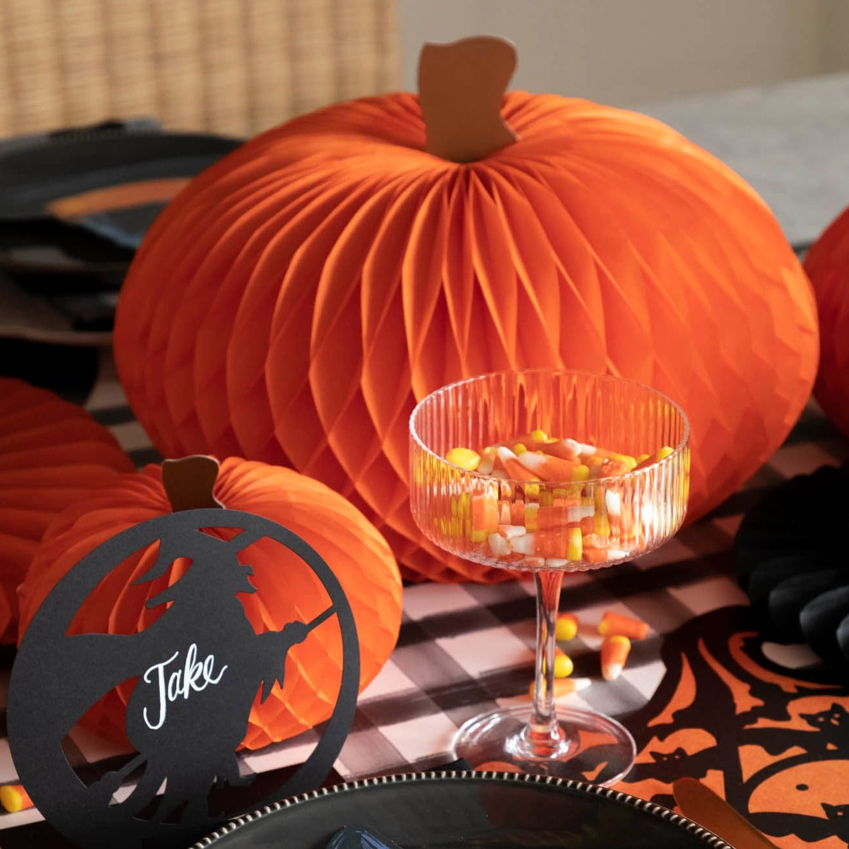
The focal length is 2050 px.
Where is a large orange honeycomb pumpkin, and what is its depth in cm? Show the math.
Pixel: (456, 284)
Opposite edges: (121, 304), (803, 274)
Apparent size = √((803 - 121)² + (304 - 274)²) = 683 px
Real size ≈ 30.1 cm
Distance from the camera = focal length × real size / apparent size = 2050 × 30.1 / 683 = 90.3 cm
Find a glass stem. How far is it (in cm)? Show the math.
Pixel: (544, 679)
Opposite edges: (544, 755), (547, 572)
Apparent size = √((547 - 544)² + (755 - 572)²) = 183 px
Real size ≈ 7.3 cm
Distance from the camera = focal length × real size / apparent size = 2050 × 7.3 / 183 = 81.8 cm
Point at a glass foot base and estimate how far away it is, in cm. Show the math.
Pixel: (552, 758)
Opposite edges: (455, 738), (635, 751)
Apparent size = √((635 - 455)² + (751 - 738)²) = 180 px
Real size ≈ 7.3 cm
Distance from the camera = focal length × real size / apparent size = 2050 × 7.3 / 180 = 83.1 cm
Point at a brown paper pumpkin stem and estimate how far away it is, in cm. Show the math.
Pixel: (465, 97)
Opposite edges: (459, 161), (471, 38)
Apparent size = √((471 - 459)² + (161 - 38)²) = 124 px
Real size ≈ 5.6 cm
Distance from the camera = focal length × real size / apparent size = 2050 × 5.6 / 124 = 92.6 cm
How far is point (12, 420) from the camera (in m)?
0.962
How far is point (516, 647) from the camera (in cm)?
89.2
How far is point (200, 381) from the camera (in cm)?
91.6
